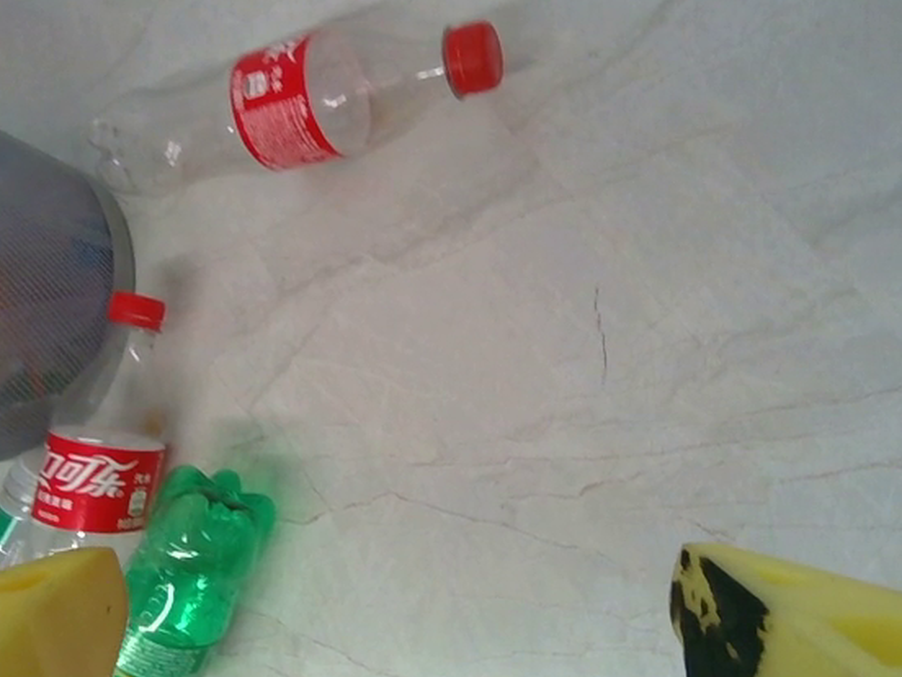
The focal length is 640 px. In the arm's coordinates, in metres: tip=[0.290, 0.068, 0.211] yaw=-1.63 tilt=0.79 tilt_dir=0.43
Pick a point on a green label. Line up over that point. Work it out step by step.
Green label: pixel (156, 674)
Spot straight below the gripper: (599, 511)
Offset right in the picture ~ -0.198 m
Offset up in the picture ~ -0.074 m
Picture right, in the arm's axes = (cos(yaw), sin(yaw)) = (cos(-1.63), sin(-1.63)) = (-0.059, -0.998)
Picture up, in the arm's axes = (-sin(yaw), cos(yaw)) = (0.998, -0.059)
Move = offset right * picture right + offset up * picture up = -0.198 * (-0.059, -0.998) + (-0.074) * (0.998, -0.059) = (-0.062, 0.202) m
New position = tip + move = (0.290, 0.068) + (-0.062, 0.202) = (0.228, 0.270) m
Distance to move = sqrt((-0.062)**2 + 0.202**2) = 0.211 m
Lined up to begin with (within 0.02 m)? 0.211 >= 0.02, so no
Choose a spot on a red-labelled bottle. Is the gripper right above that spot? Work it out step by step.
Red-labelled bottle: pixel (105, 445)
Spot straight below the gripper: (599, 511)
Offset right in the picture ~ -0.239 m
Offset up in the picture ~ 0.033 m
Picture right, in the arm's axes = (cos(yaw), sin(yaw)) = (cos(-1.63), sin(-1.63)) = (-0.059, -0.998)
Picture up, in the arm's axes = (-sin(yaw), cos(yaw)) = (0.998, -0.059)
Move = offset right * picture right + offset up * picture up = -0.239 * (-0.059, -0.998) + 0.033 * (0.998, -0.059) = (0.047, 0.237) m
New position = tip + move = (0.290, 0.068) + (0.047, 0.237) = (0.337, 0.305) m
Distance to move = sqrt(0.047**2 + 0.237**2) = 0.242 m
Lined up (within 0.02 m)? 0.242 >= 0.02, so no
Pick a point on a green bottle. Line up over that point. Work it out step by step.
Green bottle: pixel (206, 535)
Spot straight below the gripper: (599, 511)
Offset right in the picture ~ -0.170 m
Offset up in the picture ~ -0.010 m
Picture right, in the arm's axes = (cos(yaw), sin(yaw)) = (cos(-1.63), sin(-1.63)) = (-0.059, -0.998)
Picture up, in the arm's axes = (-sin(yaw), cos(yaw)) = (0.998, -0.059)
Move = offset right * picture right + offset up * picture up = -0.170 * (-0.059, -0.998) + (-0.010) * (0.998, -0.059) = (0.000, 0.170) m
New position = tip + move = (0.290, 0.068) + (0.000, 0.170) = (0.290, 0.238) m
Distance to move = sqrt(0.000**2 + 0.170**2) = 0.170 m
Lined up to begin with (within 0.02 m)? 0.170 >= 0.02, so no
